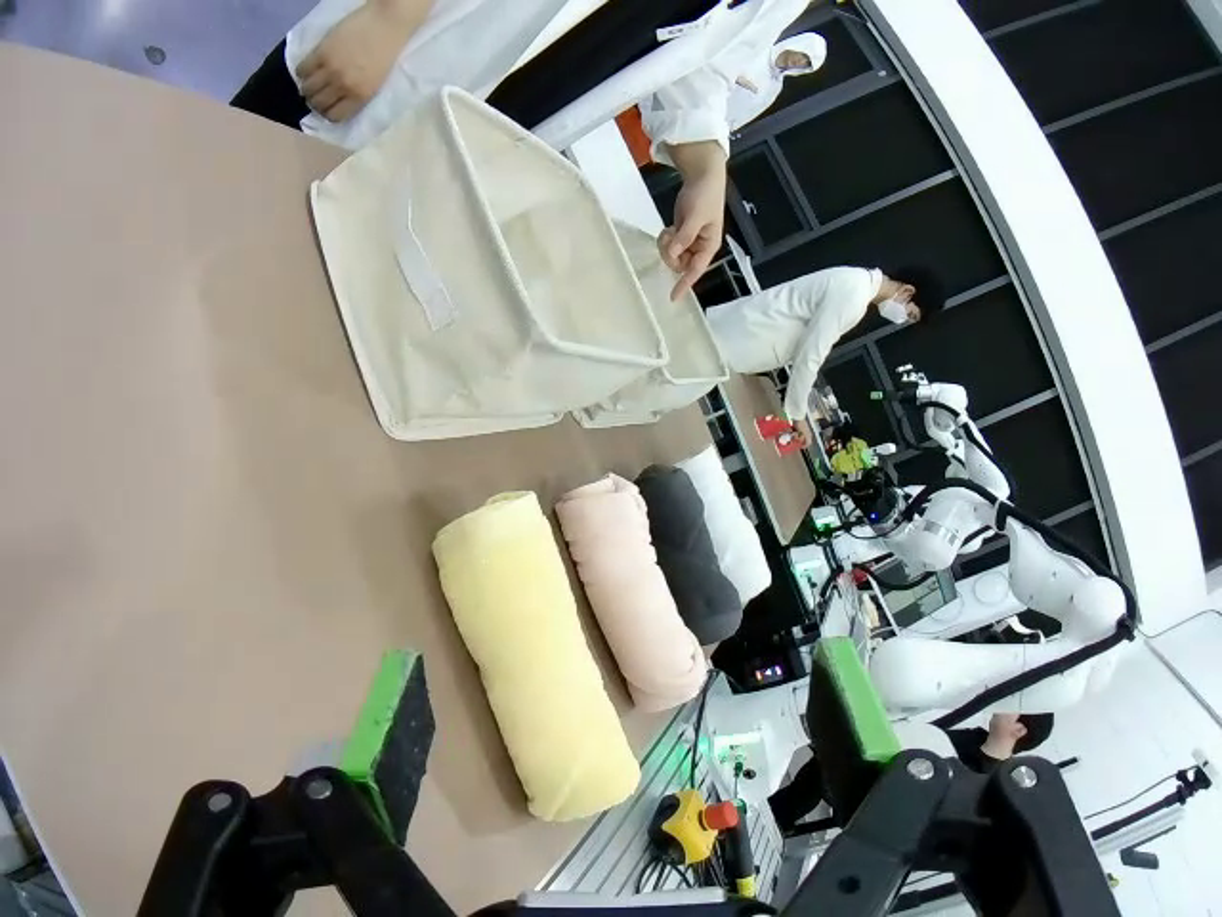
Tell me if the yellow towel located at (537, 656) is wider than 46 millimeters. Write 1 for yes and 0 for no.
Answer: 1
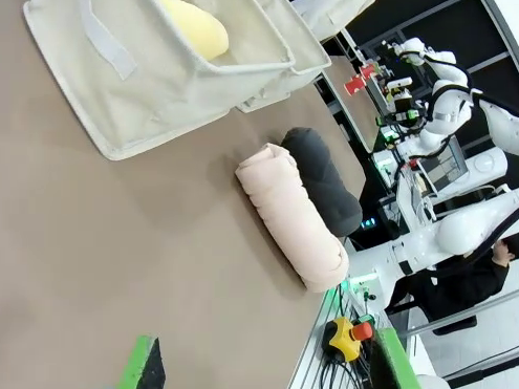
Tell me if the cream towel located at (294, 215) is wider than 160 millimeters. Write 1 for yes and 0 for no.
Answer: 0
